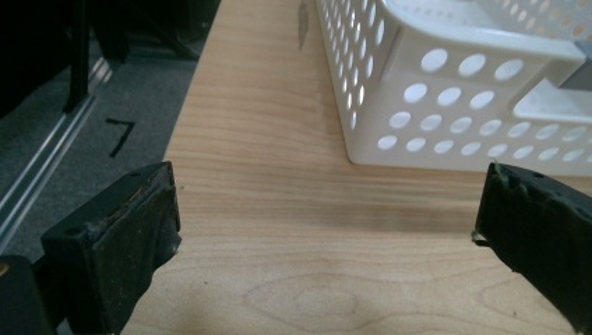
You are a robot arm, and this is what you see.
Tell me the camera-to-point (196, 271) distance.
5 in
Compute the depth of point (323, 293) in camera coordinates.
5 in
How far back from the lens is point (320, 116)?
7 in
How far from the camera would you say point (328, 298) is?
5 in
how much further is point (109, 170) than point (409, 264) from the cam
30 in
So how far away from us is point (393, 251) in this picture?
5 in
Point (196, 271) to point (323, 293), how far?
2 in
